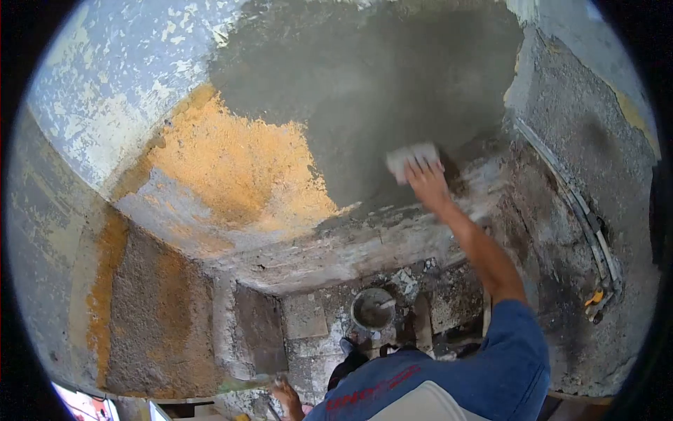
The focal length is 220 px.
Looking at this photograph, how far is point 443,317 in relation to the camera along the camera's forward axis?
1.195 metres

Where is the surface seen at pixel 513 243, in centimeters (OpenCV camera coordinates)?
(90.2, 14.7, 83.5)

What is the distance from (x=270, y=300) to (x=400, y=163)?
138.6cm

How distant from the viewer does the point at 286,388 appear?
0.550 m

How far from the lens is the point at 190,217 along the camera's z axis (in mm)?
730

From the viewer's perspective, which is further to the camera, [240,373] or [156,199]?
[240,373]

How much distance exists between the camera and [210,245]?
0.939 m

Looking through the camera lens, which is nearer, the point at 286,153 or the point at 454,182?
the point at 286,153

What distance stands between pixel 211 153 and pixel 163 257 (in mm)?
702

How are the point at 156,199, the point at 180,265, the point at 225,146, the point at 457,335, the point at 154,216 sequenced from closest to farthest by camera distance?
the point at 225,146
the point at 156,199
the point at 154,216
the point at 180,265
the point at 457,335

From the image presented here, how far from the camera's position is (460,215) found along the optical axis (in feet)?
1.419

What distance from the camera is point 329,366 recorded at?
1277 millimetres

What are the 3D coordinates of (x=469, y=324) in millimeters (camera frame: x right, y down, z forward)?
(882, 737, 1123)

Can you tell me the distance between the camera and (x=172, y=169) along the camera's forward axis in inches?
20.65

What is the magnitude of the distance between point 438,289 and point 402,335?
0.402m

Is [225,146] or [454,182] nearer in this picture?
[225,146]

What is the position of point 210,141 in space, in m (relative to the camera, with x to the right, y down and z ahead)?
(-0.349, -0.202, 0.492)

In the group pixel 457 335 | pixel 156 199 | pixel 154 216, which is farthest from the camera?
pixel 457 335

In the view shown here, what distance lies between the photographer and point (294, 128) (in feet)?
1.705

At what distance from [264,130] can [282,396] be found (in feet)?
2.753

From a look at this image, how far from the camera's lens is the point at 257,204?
29.33 inches

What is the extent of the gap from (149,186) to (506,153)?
1416 millimetres

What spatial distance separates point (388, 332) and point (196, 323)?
1192 millimetres
